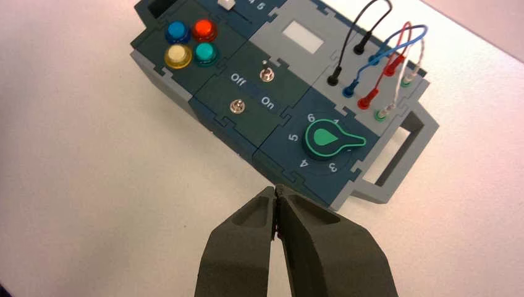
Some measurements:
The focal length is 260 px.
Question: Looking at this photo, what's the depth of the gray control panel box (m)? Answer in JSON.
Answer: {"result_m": 0.310}

